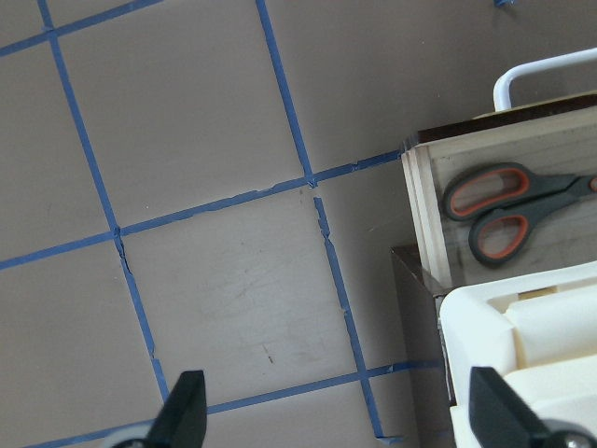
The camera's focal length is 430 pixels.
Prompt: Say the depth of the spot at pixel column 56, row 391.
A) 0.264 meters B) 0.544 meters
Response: B

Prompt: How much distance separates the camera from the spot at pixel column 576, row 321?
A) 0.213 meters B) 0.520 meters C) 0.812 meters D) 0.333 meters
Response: A

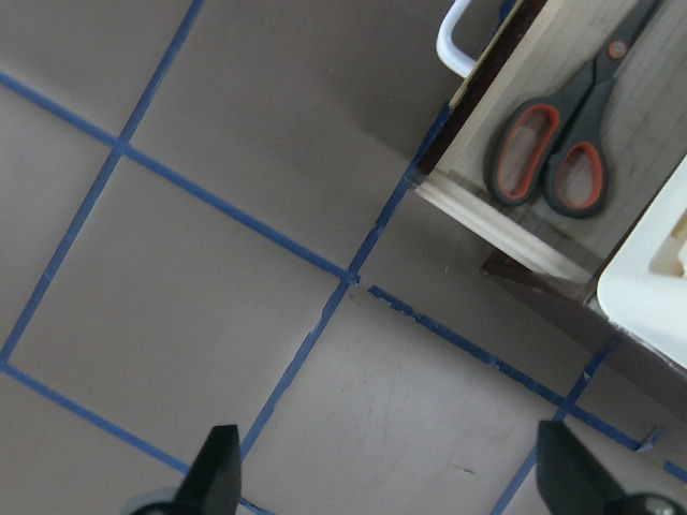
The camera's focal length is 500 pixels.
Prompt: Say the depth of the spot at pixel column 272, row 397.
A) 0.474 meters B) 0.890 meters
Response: A

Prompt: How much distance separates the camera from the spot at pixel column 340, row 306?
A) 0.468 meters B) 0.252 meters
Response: A

